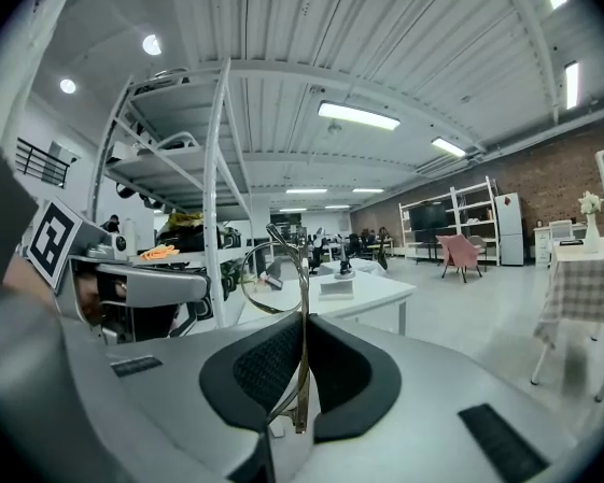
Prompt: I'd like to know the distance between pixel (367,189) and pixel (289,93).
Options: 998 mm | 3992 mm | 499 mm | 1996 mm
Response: 3992 mm

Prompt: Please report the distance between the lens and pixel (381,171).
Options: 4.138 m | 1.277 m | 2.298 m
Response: 4.138 m

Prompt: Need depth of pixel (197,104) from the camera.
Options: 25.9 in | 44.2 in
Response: 25.9 in

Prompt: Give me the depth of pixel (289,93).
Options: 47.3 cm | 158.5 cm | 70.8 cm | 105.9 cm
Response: 158.5 cm

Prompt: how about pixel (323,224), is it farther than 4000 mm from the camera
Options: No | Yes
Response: Yes

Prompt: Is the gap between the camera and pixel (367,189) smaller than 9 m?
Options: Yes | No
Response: Yes

